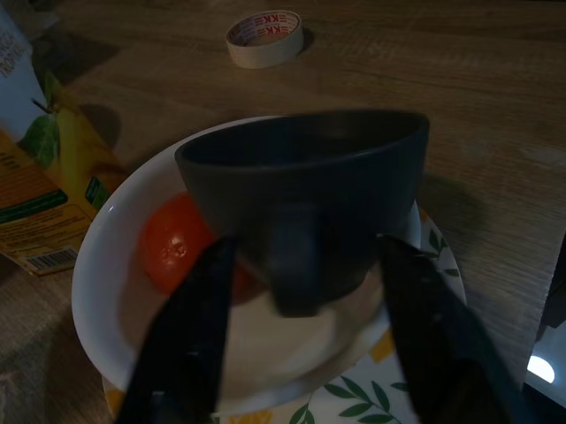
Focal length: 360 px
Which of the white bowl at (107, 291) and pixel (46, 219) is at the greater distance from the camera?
pixel (46, 219)
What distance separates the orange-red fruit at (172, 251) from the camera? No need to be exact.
159 millimetres
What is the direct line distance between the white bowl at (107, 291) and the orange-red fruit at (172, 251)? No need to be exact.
32 millimetres
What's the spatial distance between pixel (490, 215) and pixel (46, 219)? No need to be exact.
239 millimetres
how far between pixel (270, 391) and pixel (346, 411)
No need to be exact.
53 millimetres
